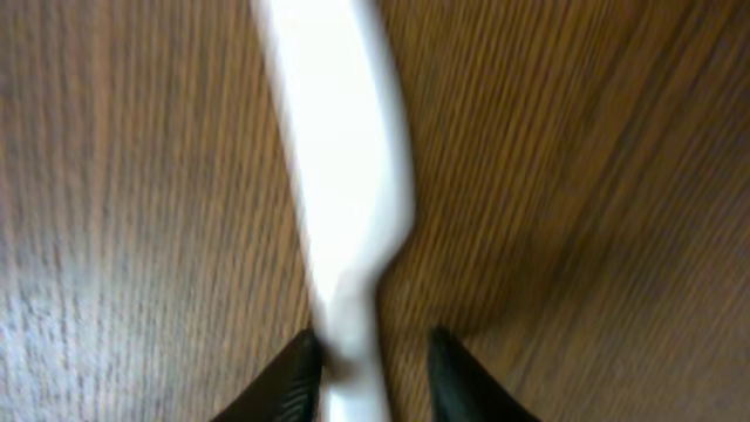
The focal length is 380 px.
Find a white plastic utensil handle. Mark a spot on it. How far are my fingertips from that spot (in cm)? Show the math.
Where the fingertips would meet: at (372, 346), depth: about 9.5 cm
White plastic utensil handle: at (336, 99), depth: about 7.6 cm
Forward = object depth - fingertip depth = 7.6 - 9.5 = -1.9 cm
Right of the fingertips: about -0.7 cm
Down from the fingertips: about -5.6 cm
Total distance = sqrt(forward^2 + right^2 + down^2) = sqrt((-1.9)^2 + (-0.7)^2 + (-5.6)^2) = 6.0 cm
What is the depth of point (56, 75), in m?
0.072
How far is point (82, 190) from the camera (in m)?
0.078
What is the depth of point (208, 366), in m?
0.095
